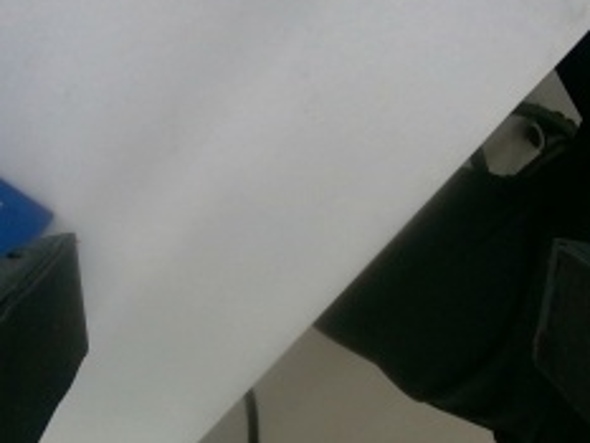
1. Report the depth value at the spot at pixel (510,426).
About 44.5 centimetres from the camera.
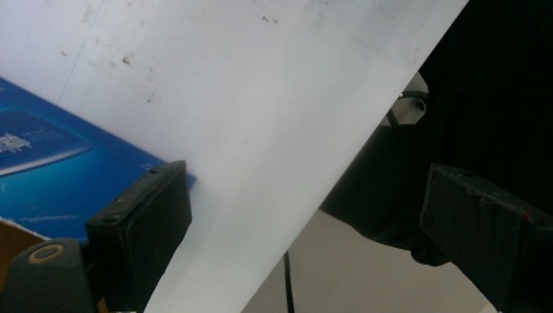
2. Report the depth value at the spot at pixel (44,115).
About 25.8 centimetres from the camera.
